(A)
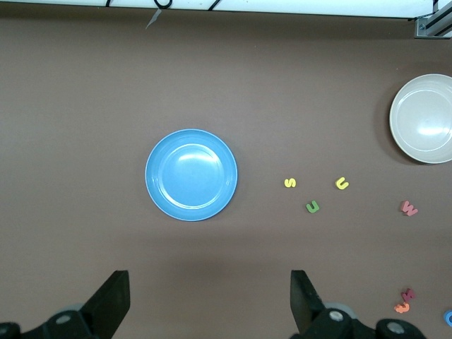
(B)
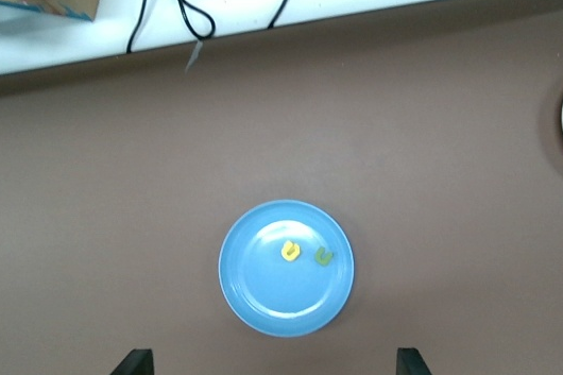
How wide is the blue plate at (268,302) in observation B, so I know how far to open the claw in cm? 19.8
